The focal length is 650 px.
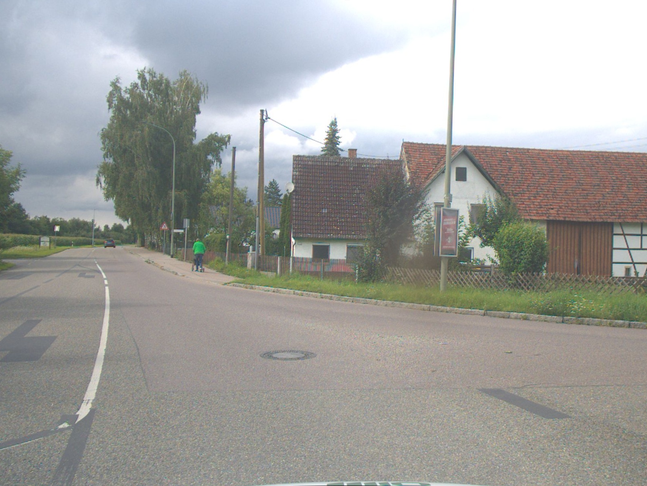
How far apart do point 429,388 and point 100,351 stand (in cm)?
497

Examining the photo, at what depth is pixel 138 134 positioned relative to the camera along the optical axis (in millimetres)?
65313

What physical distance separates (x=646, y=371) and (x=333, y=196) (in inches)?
1333

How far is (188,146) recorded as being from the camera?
68.4m

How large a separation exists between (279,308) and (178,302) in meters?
2.82

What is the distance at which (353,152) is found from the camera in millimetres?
44127

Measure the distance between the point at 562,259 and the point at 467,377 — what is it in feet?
116

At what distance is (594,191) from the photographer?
4176cm

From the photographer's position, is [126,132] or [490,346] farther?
[126,132]

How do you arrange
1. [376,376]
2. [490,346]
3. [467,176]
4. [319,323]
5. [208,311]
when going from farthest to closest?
[467,176] > [208,311] > [319,323] > [490,346] > [376,376]

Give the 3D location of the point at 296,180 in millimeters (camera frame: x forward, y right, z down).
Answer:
(41947, -1721, -3827)

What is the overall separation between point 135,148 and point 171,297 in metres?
50.4

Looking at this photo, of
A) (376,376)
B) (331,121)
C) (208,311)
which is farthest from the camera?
(331,121)

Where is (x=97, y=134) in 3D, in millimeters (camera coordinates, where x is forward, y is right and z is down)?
(66911, -22902, -10471)

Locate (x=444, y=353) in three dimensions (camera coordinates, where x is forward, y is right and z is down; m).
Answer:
(9.13, 1.70, 1.48)

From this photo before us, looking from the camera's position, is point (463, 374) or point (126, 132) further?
point (126, 132)

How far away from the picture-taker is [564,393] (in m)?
6.82

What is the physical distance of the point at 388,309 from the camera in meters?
15.4

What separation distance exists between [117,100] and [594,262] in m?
47.8

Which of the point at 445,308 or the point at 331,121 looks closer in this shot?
the point at 445,308

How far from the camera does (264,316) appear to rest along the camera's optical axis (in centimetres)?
1360

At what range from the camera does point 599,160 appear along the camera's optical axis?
43.5m

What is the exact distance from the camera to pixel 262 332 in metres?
11.2
